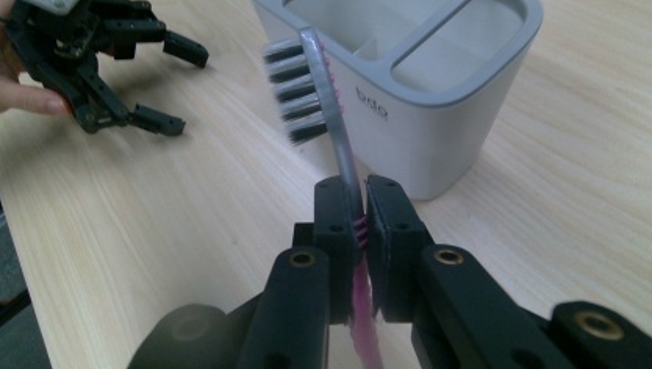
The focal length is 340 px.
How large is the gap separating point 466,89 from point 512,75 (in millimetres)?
39

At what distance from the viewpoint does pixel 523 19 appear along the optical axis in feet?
0.472

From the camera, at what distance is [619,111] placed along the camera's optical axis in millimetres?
233

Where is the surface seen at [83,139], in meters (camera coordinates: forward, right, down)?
(0.323, -0.233, -0.043)

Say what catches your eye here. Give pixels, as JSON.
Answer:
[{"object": "toothbrush", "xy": [338, 144]}]

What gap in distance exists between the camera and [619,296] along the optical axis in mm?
189

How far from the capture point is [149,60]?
0.354 metres

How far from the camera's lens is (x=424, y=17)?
20.1 cm

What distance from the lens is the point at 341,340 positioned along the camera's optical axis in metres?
0.207

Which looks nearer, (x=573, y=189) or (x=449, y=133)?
(x=449, y=133)

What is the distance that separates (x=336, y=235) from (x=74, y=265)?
0.281m

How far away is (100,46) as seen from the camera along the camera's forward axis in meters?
0.276

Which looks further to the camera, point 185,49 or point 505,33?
point 185,49

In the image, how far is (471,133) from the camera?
172 millimetres

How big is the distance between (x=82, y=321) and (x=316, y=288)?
0.265 metres

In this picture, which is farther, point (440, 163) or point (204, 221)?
point (204, 221)

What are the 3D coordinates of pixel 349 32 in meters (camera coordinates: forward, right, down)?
(0.255, 0.018, -0.115)

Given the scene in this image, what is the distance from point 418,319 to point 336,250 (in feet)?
0.082
